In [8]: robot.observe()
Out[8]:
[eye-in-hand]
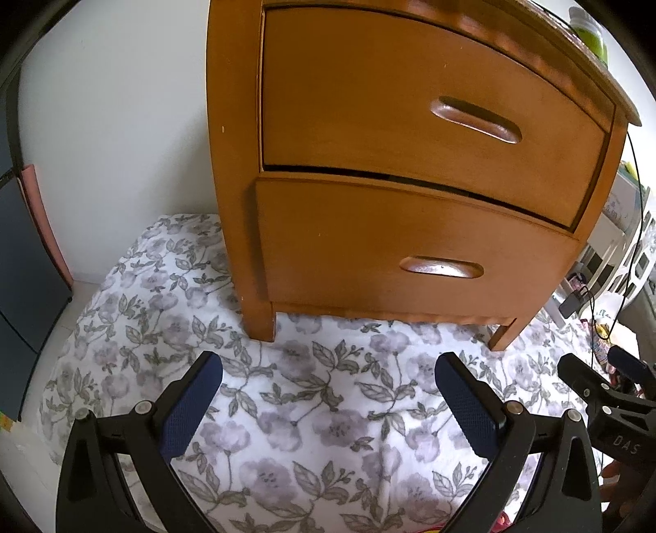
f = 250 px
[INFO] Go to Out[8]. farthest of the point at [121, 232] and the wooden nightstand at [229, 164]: the point at [121, 232]
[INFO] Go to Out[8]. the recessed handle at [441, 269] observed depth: 9.6 inches
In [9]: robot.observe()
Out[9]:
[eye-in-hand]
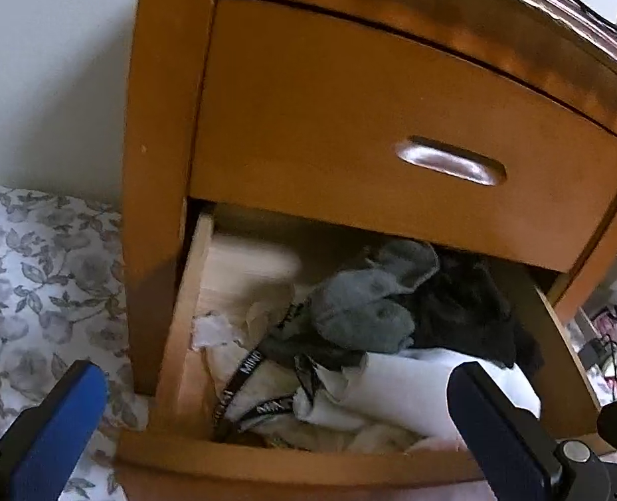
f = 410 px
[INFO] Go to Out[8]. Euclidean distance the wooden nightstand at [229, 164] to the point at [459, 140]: 8.0 inches
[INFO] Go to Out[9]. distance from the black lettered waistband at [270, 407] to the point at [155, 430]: 3.3 inches
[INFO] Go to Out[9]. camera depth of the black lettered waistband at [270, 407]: 9.8 inches
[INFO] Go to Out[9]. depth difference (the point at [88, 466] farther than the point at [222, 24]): 4.8 inches
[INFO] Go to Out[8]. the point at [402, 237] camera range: 8.7 inches
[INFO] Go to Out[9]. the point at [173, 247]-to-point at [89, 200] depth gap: 15.3 inches
